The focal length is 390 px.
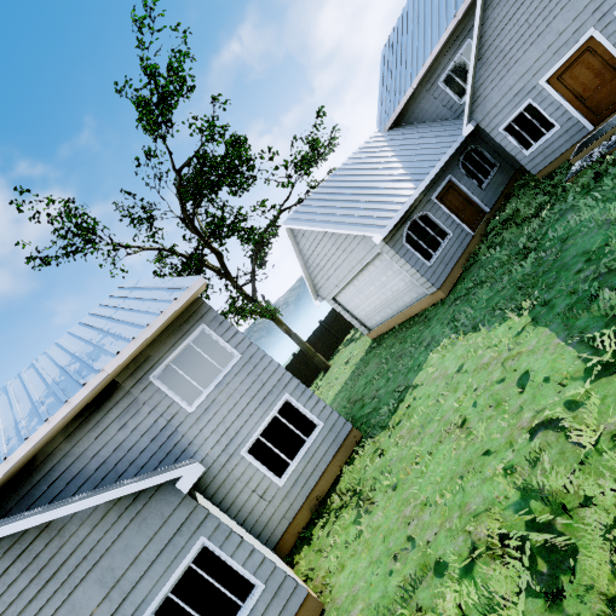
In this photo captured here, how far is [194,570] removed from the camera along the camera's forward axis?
6227mm

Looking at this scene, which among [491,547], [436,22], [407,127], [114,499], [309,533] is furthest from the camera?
[407,127]

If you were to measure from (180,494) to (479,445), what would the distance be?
16.8 feet

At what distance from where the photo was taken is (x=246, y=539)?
6.78 meters

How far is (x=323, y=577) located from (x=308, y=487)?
2728 millimetres

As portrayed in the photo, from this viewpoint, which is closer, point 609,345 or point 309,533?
point 609,345

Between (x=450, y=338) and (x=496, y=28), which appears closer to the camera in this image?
(x=450, y=338)

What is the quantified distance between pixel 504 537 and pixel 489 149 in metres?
17.0

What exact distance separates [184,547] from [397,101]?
19116 mm

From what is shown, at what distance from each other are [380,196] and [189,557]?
1311cm

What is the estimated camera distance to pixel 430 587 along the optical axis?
5.09 metres

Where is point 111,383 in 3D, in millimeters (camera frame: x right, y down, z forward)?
(-4813, 1861, 9480)

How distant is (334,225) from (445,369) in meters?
7.36

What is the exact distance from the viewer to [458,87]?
54.8ft

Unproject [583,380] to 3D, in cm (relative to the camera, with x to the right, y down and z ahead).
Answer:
(407, 108, 562)

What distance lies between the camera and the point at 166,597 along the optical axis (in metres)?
5.99

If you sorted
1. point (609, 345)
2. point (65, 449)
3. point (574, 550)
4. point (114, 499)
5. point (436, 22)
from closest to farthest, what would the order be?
point (574, 550) → point (609, 345) → point (114, 499) → point (65, 449) → point (436, 22)

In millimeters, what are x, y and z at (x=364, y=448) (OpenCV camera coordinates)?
(1514, 3755, 10120)

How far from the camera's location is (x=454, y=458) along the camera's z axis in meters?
6.69

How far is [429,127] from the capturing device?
59.1 feet

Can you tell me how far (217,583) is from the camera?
6.24 meters

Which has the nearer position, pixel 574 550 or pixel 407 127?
pixel 574 550

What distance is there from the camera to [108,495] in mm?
5964
